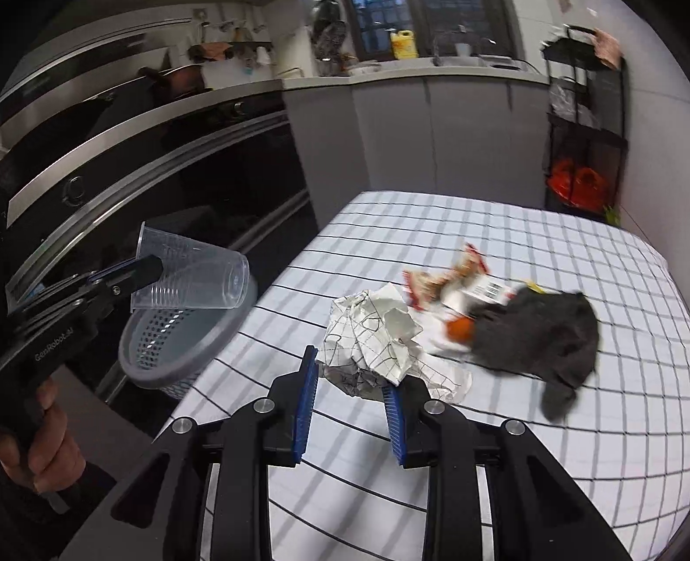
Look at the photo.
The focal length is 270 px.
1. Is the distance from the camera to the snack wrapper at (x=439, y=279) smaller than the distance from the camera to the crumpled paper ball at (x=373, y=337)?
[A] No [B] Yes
[A]
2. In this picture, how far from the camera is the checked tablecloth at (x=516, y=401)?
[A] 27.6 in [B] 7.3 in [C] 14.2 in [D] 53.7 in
[B]
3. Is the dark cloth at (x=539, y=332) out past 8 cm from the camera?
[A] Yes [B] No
[A]
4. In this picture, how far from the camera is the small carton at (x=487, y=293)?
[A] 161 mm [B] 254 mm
[B]
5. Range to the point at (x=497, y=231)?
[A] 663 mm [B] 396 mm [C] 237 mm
[B]
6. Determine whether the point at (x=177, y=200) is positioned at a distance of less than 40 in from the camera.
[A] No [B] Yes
[B]
